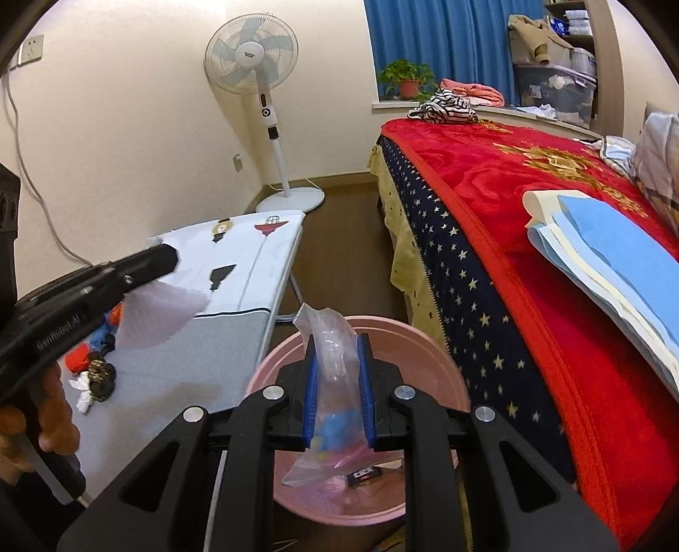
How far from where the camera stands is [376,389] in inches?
3.09

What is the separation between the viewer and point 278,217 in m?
0.575

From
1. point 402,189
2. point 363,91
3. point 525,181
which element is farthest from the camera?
point 363,91

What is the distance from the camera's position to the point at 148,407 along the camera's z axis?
0.822ft

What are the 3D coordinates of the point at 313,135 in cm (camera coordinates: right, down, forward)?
(-14.7, -81.2, 136.8)

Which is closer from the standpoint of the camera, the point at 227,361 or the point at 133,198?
the point at 227,361

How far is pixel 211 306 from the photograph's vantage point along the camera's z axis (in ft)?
1.269

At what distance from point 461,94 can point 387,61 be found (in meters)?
0.653

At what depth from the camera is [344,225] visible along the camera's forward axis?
122.4cm

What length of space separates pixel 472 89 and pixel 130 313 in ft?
5.924

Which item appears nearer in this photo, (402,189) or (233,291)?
(233,291)

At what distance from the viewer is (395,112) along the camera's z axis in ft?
4.204

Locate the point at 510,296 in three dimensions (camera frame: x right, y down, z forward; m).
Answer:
(0.133, 0.016, 0.175)

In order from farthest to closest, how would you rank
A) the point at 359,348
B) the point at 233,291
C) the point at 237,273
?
the point at 237,273 > the point at 233,291 > the point at 359,348

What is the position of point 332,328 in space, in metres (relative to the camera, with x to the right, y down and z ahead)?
(-0.003, 0.024, 0.117)

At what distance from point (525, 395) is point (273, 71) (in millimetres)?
1361

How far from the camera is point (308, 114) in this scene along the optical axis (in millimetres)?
1283

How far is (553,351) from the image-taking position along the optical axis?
0.125 metres

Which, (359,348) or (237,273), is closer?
(359,348)

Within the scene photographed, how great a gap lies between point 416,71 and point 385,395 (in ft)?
6.199

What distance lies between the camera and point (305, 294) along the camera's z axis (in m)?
0.910

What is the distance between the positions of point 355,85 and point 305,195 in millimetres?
708

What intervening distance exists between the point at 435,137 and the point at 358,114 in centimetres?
94.4
